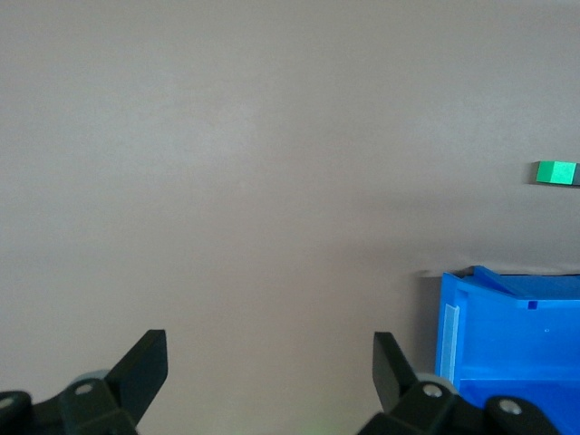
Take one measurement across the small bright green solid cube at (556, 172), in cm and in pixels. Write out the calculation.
Actual size ~ 3.5 cm
Edge pixels: (555, 183), (557, 162)
Apparent size = sqrt((557 - 555)**2 + (183 - 162)**2) = 21 px
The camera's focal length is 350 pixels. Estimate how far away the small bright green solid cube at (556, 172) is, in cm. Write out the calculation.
Depth = focal length * actual size / apparent size = 350 * 3.5 / 21 = 58.3 cm
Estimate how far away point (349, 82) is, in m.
0.575
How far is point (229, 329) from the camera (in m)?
0.655
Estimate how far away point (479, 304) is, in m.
0.630
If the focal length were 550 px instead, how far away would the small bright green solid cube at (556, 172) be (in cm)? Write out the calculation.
Depth = focal length * actual size / apparent size = 550 * 3.5 / 21 = 91.7 cm
